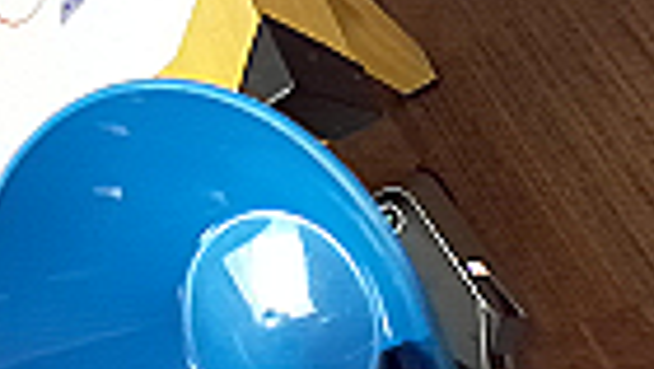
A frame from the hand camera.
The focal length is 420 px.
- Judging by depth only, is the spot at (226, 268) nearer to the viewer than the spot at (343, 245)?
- no
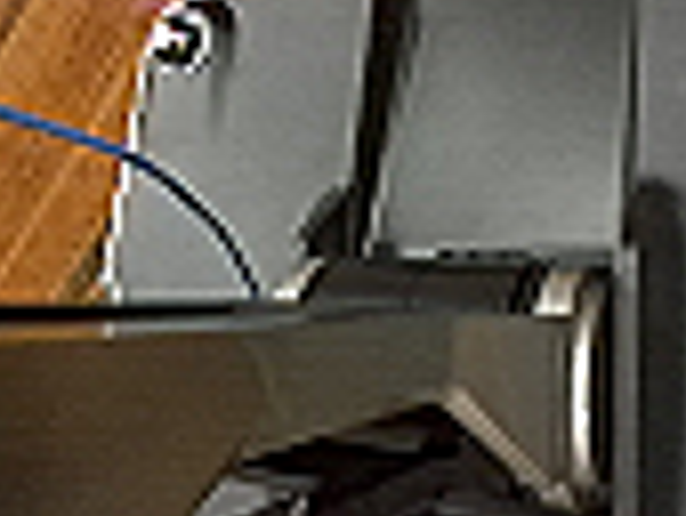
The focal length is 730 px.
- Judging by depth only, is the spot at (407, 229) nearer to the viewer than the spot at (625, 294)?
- no
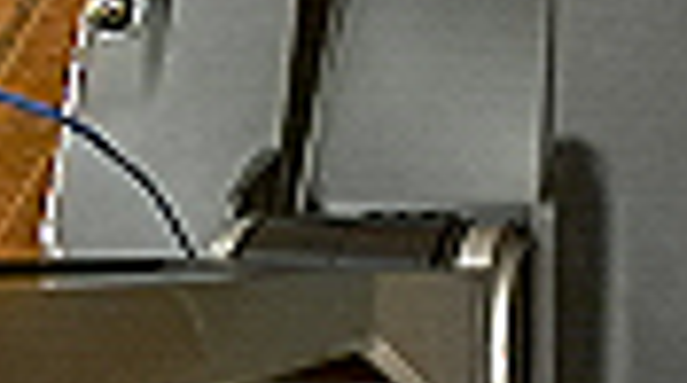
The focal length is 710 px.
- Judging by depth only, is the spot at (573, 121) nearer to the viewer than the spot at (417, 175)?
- yes
